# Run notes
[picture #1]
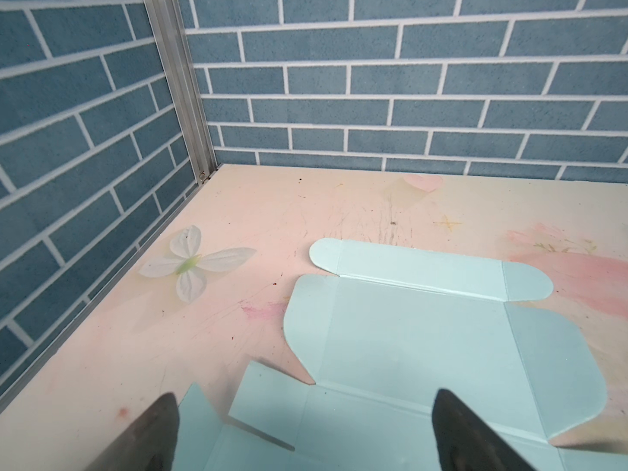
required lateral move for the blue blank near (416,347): right
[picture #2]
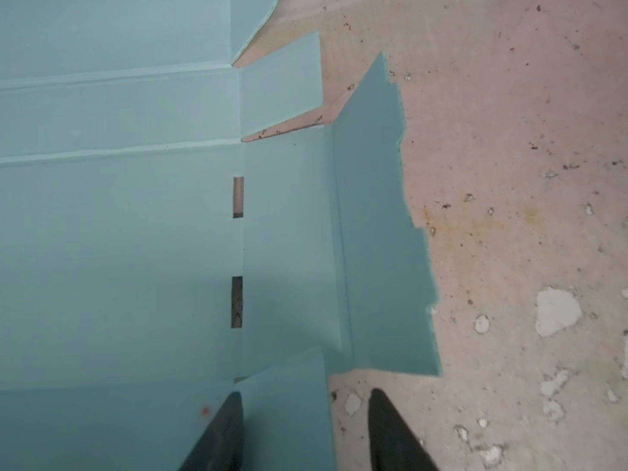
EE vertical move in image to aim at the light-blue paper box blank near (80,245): up
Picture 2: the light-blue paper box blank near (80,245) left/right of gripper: left
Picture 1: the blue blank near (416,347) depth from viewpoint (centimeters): 22.5
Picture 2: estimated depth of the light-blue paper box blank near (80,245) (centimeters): 14.2
